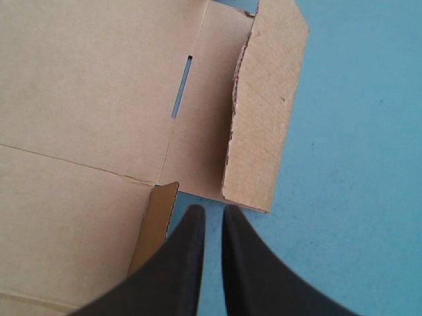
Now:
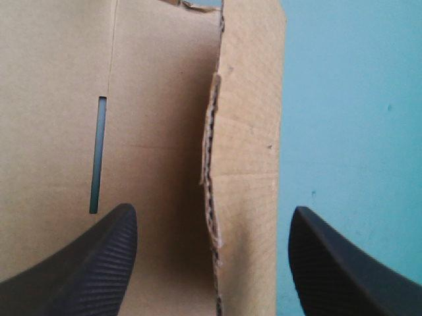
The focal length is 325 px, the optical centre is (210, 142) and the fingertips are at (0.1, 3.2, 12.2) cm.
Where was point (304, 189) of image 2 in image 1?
[306, 140]
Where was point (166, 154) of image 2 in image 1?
[219, 94]
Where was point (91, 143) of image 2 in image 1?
[179, 79]
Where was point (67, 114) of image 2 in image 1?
[170, 62]
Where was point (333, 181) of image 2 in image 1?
[329, 140]
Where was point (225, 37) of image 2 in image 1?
[256, 15]
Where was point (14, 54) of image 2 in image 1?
[150, 27]
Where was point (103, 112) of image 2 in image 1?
[189, 64]
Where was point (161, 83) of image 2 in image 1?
[224, 54]
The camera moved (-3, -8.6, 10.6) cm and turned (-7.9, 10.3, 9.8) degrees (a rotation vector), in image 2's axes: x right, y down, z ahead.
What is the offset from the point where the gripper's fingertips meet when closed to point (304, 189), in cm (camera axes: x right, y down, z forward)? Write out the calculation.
Same point in image 1: (306, 140)
Lens distortion: small
Without the rotation = (306, 140) rotated by (7.9, -10.3, -9.8) degrees = (241, 85)
Disparity in y = 85 − 189 = -104 px
Pixels from centre = 85 − 142 = -57 px
Depth = (focal length × move down − pixels from centre × move ahead) ÷ disparity = (325 × (-8.6) − (-57) × 10.6) ÷ (-104) = (-2795 − (-604.2)) ÷ (-104) = -2190.8 ÷ (-104) = 21.1 cm
Right of the camera = (x − centre x) × depth ÷ focal length = (304 − 210) × 21.1 ÷ 325 = 6.1 cm
Down from the camera = (y − centre y) × depth ÷ focal length = (189 − 142) × 21.1 ÷ 325 = 3.1 cm
From the fingertips = (right, down, depth) − fingertips = (6.1, 3.1, 21.1) − (0.1, 3.2, 12.2) = (6.0, -0.1, 8.9) cm
Between the fingers? no
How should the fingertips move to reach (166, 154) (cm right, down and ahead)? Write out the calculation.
Same point in image 1: (219, 94)
Lens distortion: small
Without the rotation = (219, 94) rotated by (7.9, -10.3, -9.8) degrees = (147, 50)
Disparity in y = 50 − 154 = -104 px
Pixels from centre = 50 − 142 = -92 px
Depth = (focal length × move down − pixels from centre × move ahead) ÷ disparity = (325 × (-8.6) − (-92) × 10.6) ÷ (-104) = (-2795 − (-975.2)) ÷ (-104) = -1819.8 ÷ (-104) = 17.5 cm
Right of the camera = (x − centre x) × depth ÷ focal length = (166 − 210) × 17.5 ÷ 325 = -2.4 cm
Down from the camera = (y − centre y) × depth ÷ focal length = (154 − 142) × 17.5 ÷ 325 = 0.6 cm
From the fingertips = (right, down, depth) − fingertips = (-2.4, 0.6, 17.5) − (0.1, 3.2, 12.2) = (-2.5, -2.6, 5.3) cm
Between the fingers? no
